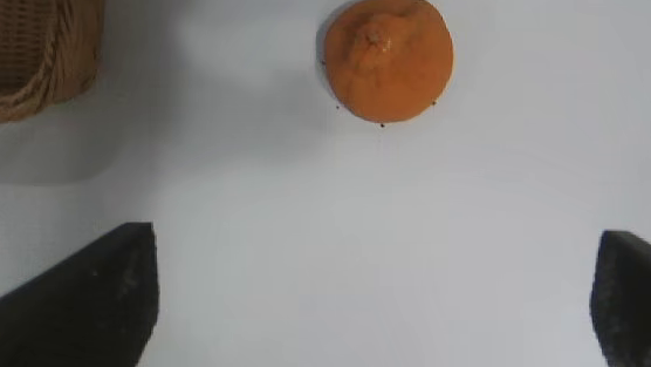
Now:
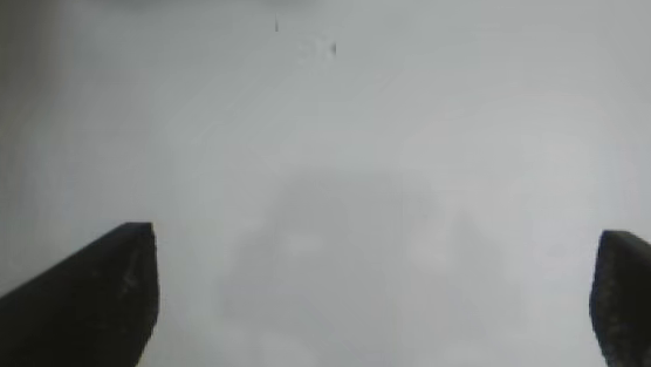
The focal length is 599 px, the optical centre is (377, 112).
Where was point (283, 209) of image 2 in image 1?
[330, 293]
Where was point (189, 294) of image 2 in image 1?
out of view
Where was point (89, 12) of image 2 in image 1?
[189, 118]
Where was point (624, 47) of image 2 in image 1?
[625, 154]
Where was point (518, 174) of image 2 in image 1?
[541, 265]
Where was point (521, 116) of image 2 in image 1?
[541, 212]
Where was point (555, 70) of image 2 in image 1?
[568, 172]
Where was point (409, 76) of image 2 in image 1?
[443, 174]
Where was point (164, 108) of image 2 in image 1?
[237, 197]
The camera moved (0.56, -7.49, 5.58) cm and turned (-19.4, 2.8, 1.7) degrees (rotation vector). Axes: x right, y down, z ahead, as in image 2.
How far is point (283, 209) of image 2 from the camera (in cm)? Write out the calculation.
Same point in image 1: (330, 293)
Lens distortion: small
Corrected for the turn = (330, 293) rotated by (19.4, -2.8, -1.7) degrees = (305, 87)
Parallax in y = 87 - 209 = -122 px
Pixels from centre = 87 - 112 = -25 px
Depth = (focal length × move down - pixels from centre × move ahead) / parallax = (599 × (-7.49) - (-25) × 5.58) / (-122) = (-4486.51 - (-139.5)) / (-122) = -4347.01 / (-122) = 35.6 cm
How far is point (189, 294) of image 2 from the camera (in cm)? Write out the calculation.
Same point in image 1: out of view, so can't triangulate
Estimated depth ≈ 36.4 cm
